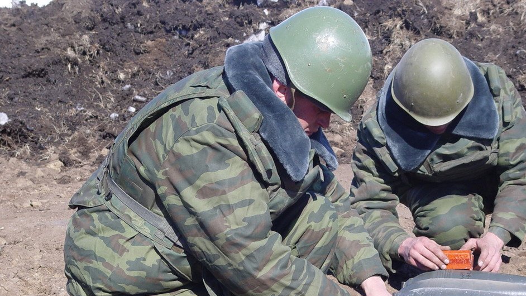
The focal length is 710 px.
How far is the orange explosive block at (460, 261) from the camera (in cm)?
440.2
